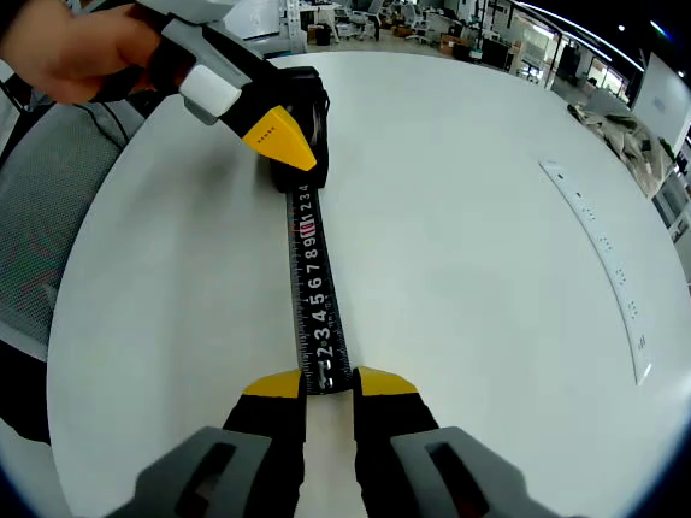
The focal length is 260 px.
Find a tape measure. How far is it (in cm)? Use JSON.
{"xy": [323, 354], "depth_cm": 11.3}
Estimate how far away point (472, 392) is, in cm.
11.4
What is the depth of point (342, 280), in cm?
15.6
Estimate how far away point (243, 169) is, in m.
0.218
